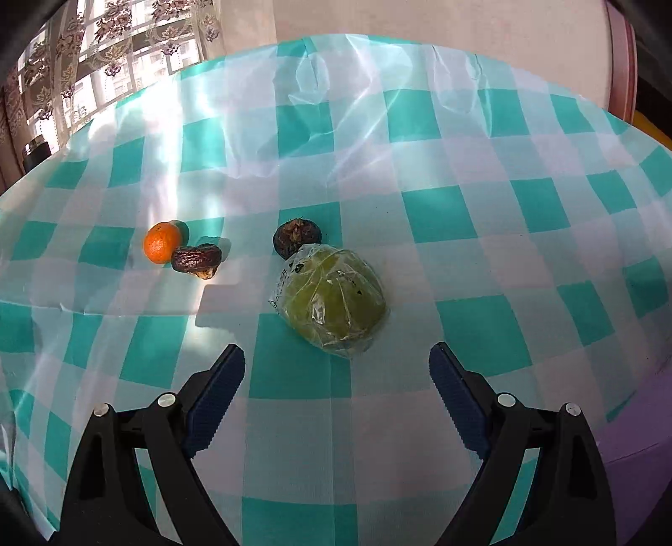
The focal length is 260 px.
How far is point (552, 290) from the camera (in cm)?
15.0
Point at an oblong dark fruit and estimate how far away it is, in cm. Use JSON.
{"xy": [195, 259], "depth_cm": 16.8}
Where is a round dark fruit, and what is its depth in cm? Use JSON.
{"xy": [297, 237], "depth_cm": 18.0}
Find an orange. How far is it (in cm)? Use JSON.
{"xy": [161, 242], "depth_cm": 19.0}
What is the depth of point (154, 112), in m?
0.191
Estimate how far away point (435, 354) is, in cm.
10.1
